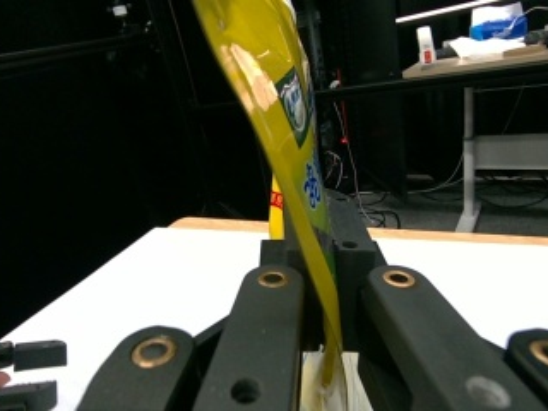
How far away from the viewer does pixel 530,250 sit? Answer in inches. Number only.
16.7

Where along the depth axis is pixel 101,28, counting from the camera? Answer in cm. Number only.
127.5

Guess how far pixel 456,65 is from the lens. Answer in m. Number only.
1.078

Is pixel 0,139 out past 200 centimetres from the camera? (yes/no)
No

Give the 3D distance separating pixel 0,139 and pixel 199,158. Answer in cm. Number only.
71.2

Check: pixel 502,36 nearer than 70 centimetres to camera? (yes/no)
No

